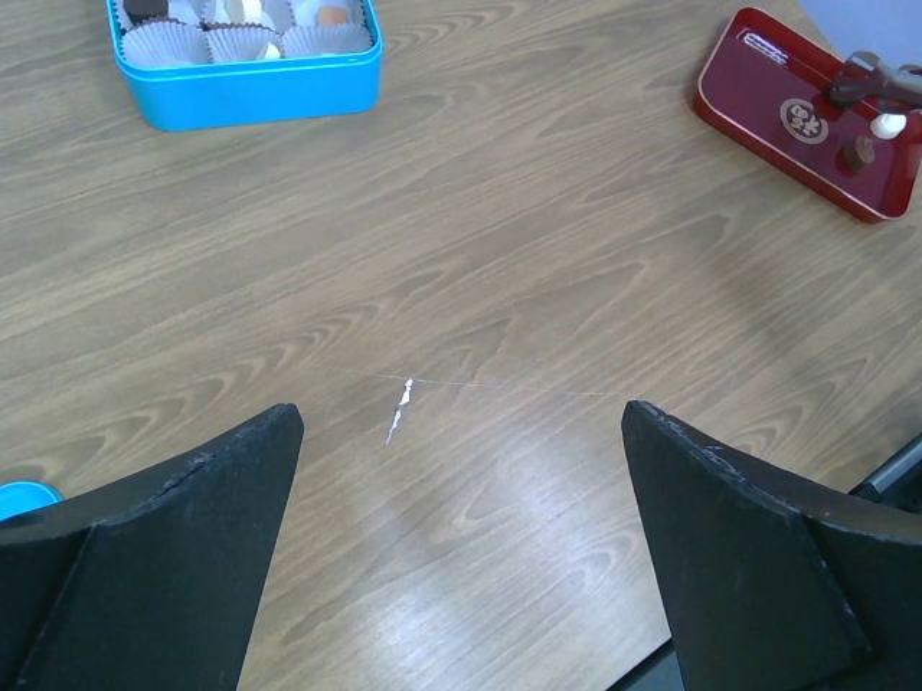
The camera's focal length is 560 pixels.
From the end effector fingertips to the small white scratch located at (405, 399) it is 10.0 inches.
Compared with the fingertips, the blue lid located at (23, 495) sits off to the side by 10.2 inches to the left.
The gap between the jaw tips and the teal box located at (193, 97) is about 14.7 inches.
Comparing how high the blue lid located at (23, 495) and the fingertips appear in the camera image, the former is lower.
